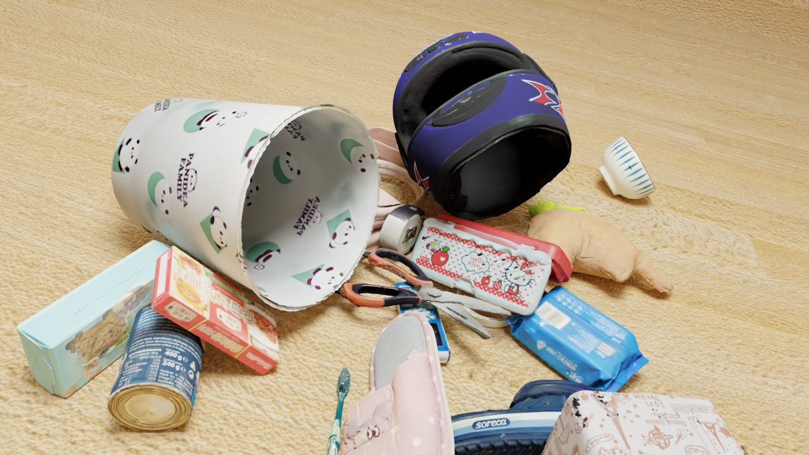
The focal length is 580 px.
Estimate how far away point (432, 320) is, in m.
0.701
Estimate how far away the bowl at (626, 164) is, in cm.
105.4
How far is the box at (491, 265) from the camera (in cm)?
76.8
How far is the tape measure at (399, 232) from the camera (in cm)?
81.3
